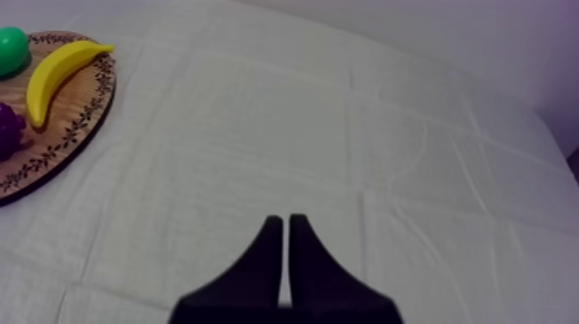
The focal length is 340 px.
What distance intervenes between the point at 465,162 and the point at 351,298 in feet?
1.450

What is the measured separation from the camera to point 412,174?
0.393 metres

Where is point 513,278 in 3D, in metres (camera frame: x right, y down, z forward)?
(0.257, 0.138, 0.324)

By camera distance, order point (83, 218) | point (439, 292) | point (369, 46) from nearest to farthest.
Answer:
point (83, 218) < point (439, 292) < point (369, 46)

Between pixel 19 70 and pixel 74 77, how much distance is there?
103 mm

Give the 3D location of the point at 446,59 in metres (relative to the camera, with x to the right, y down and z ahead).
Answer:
(0.304, -0.213, 0.619)

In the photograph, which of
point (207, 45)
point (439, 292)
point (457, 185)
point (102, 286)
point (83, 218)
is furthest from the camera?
point (207, 45)

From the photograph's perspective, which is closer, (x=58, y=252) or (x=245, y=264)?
(x=245, y=264)

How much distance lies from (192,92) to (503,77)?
2.099 feet

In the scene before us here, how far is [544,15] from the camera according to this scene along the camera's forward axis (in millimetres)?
528

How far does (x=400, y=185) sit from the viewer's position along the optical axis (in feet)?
1.231

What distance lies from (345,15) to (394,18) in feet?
0.309

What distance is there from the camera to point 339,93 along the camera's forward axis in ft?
1.509

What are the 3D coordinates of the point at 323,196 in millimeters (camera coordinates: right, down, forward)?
(25, 34, 338)

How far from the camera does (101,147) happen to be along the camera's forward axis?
30.3 centimetres

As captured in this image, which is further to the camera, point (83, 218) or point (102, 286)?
point (83, 218)

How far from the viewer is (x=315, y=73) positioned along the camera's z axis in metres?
0.478

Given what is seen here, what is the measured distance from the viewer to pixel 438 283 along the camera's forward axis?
0.988 ft

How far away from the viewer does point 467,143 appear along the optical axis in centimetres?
47.0

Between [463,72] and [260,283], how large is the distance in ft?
2.299

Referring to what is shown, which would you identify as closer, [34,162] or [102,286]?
[102,286]

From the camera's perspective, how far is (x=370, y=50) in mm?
571

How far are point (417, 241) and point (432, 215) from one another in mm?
46
